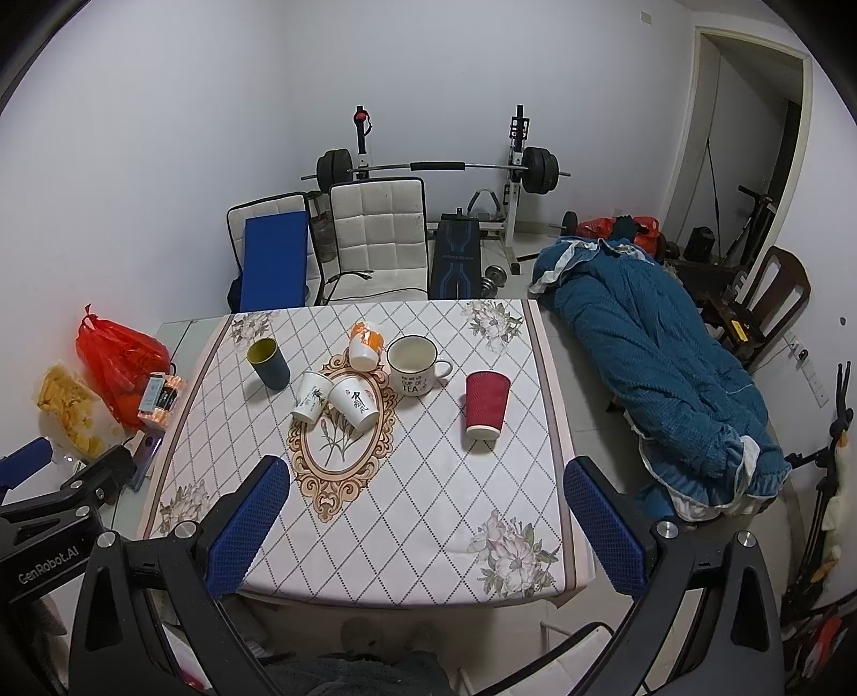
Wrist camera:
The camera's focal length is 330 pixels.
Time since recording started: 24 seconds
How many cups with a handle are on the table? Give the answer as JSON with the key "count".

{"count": 1}

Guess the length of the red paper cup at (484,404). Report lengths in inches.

About 5.1 inches.

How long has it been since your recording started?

It has been 24 seconds since the recording started.

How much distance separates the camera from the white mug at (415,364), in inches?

About 23.9 inches.

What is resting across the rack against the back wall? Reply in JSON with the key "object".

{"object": "barbell"}

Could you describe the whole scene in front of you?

I see a table with a patterned, floral cloth, and several cups and a mug are set out on it. Behind it are white padded chairs and some weightlifting gear near a white wall. A large heap of blue bedding lies to the right, and plastic bags and other small items sit to the left.

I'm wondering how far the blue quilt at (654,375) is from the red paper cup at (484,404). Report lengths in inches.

About 35.4 inches.

